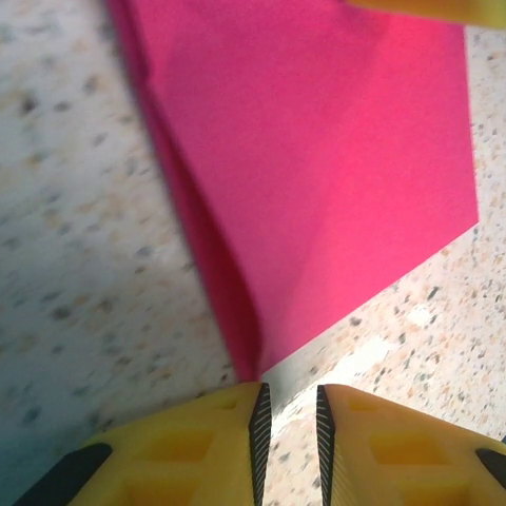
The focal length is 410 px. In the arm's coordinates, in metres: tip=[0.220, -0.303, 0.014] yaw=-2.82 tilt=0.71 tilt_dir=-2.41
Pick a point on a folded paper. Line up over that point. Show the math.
Folded paper: at (319, 158)
Going straight down, the gripper lands at: (278, 392)
Error right in the picture ≈ 0.012 m
Error up in the picture ≈ 0.054 m
Picture right, in the arm's axes = (cos(yaw), sin(yaw)) = (cos(-2.82), sin(-2.82)) = (-0.949, -0.316)
Picture up, in the arm's axes = (-sin(yaw), cos(yaw)) = (0.316, -0.949)
Move = error right × picture right + error up × picture up = 0.012 × (-0.949, -0.316) + 0.054 × (0.316, -0.949) = (0.006, -0.055) m
Goal = tip + move = (0.220, -0.303) + (0.006, -0.055) = (0.226, -0.358) m
Distance to move = √(0.006² + (-0.055)²) = 0.055 m
Lined up already (within 0.02 m)? 0.055 ≥ 0.02, so no
